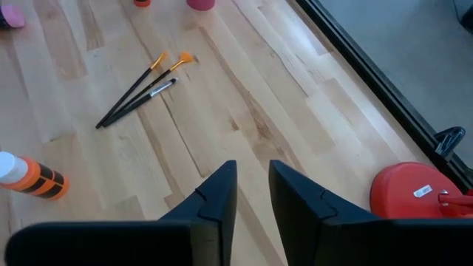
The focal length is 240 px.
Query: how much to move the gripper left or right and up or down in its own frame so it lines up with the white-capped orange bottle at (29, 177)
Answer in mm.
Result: left 222 millimeters, down 75 millimeters
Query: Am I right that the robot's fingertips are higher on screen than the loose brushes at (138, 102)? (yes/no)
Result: no
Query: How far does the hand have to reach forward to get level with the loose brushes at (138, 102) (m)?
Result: ~0.268 meters
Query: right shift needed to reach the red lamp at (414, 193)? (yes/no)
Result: yes
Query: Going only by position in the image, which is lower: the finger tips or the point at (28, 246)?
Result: the point at (28, 246)
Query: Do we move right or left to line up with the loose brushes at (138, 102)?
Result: left
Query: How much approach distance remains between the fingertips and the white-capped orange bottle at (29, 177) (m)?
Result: ~0.116 meters
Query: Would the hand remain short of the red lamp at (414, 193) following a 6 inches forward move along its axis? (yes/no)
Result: yes
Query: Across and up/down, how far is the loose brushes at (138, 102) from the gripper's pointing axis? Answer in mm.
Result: left 161 millimeters, down 33 millimeters
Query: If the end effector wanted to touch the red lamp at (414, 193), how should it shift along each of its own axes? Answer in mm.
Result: right 251 millimeters, down 153 millimeters, forward 199 millimeters
